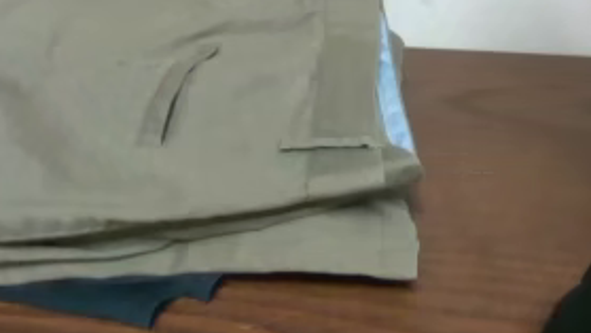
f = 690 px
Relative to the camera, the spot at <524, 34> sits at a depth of 582 mm.
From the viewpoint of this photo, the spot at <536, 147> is 457 mm away.
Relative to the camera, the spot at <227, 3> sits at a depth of 494 mm.
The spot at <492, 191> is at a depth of 416 mm.
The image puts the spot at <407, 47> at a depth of 603 mm.
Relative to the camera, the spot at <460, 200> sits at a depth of 409 mm.
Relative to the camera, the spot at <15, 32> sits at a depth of 460 mm.
